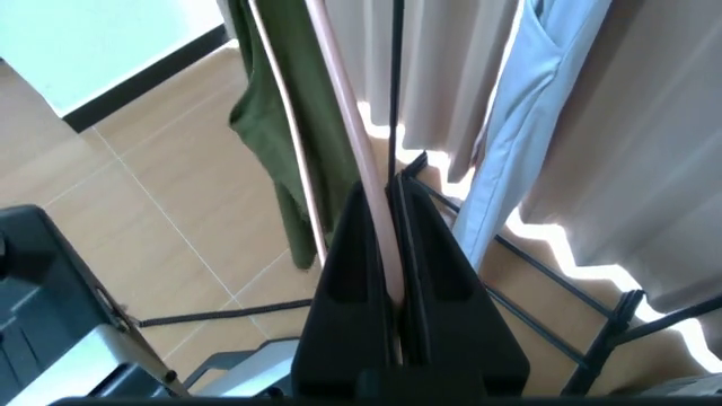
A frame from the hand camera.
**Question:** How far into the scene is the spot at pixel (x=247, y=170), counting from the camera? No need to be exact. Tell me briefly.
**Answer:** Depth: 1.3 m.

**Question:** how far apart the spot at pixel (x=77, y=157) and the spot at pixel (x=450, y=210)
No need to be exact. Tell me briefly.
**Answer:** I'd say 1.5 m.

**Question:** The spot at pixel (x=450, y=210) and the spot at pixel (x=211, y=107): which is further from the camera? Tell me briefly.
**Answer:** My answer is the spot at pixel (x=211, y=107).

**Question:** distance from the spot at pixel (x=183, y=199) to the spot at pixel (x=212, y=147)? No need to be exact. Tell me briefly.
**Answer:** Around 0.2 m, point to point.

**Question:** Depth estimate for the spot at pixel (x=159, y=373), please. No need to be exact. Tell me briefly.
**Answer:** I'd say 0.3 m.

